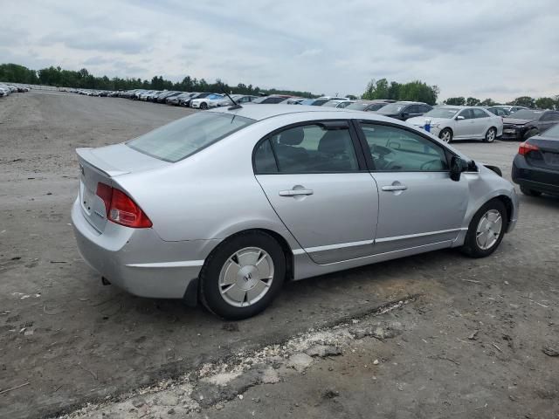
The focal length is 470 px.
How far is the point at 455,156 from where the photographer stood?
4656mm

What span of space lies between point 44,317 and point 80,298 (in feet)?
1.17

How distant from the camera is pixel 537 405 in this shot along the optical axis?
2.75 meters

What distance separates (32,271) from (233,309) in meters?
2.01

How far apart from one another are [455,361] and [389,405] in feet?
2.33

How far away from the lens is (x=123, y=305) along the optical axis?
145 inches

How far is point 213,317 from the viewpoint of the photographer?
140 inches

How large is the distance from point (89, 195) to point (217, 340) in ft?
4.67

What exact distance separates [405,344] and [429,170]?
1839 mm

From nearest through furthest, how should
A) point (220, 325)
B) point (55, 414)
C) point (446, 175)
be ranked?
1. point (55, 414)
2. point (220, 325)
3. point (446, 175)

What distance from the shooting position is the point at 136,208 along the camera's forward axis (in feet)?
9.75

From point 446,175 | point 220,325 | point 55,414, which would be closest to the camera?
point 55,414

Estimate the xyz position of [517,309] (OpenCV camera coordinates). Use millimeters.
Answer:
(1985, 834, 3945)

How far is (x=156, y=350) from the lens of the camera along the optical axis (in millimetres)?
3107

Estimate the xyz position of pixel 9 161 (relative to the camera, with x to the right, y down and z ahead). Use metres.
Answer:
(-5.73, -1.03, 10.02)

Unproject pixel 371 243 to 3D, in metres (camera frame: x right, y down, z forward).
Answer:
(0.79, 0.29, 4.06)

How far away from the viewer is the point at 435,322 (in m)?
3.64

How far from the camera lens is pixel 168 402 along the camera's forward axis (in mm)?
2605

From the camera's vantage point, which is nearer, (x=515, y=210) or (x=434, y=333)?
(x=434, y=333)

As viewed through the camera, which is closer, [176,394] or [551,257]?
[176,394]

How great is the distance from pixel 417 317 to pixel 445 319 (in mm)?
207

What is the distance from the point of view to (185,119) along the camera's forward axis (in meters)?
4.36

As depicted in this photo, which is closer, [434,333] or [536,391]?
[536,391]
